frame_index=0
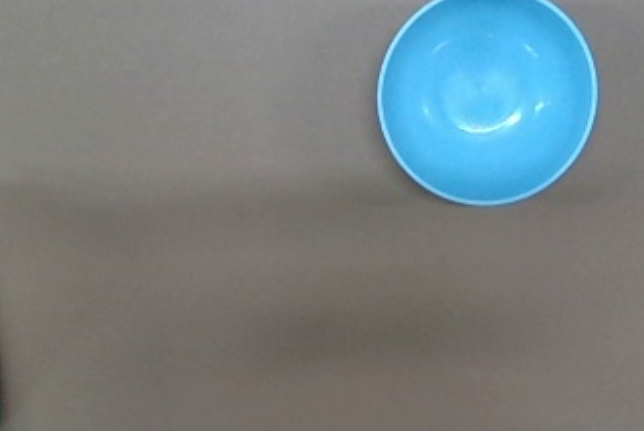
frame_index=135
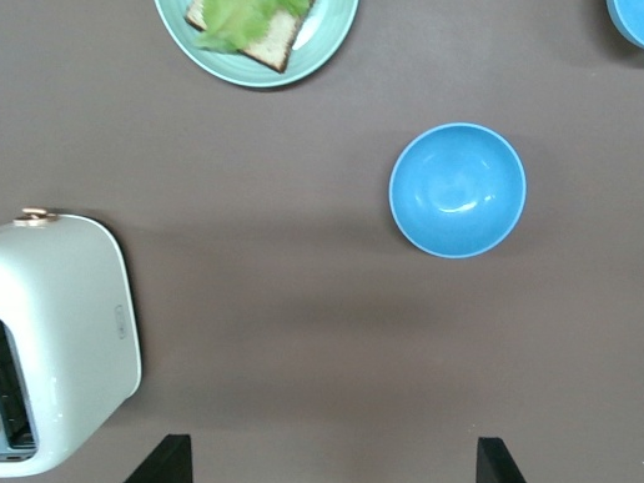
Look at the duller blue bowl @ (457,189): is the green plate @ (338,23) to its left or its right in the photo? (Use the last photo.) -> left
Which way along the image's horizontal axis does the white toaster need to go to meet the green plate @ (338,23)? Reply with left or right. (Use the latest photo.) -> right
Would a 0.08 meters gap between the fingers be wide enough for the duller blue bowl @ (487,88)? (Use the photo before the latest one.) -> no
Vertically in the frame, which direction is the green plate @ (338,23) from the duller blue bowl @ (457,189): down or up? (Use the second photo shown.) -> up
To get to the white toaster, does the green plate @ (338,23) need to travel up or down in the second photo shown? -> down
